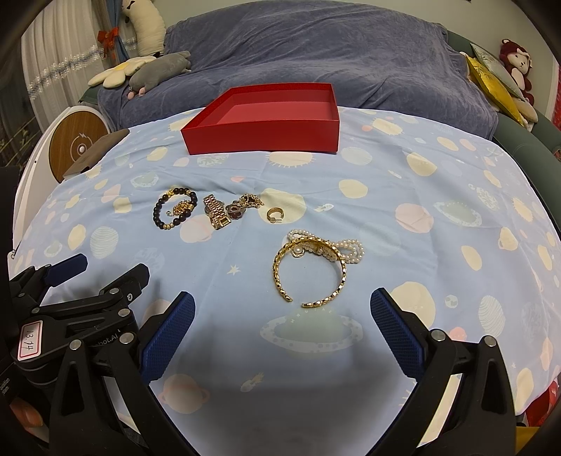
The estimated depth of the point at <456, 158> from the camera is 283 mm.
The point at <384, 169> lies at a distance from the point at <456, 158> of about 189 mm.
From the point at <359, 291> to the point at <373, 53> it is 1299 mm.
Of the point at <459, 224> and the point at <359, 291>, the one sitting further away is the point at <459, 224>.
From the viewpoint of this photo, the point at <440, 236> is 185 mm away.
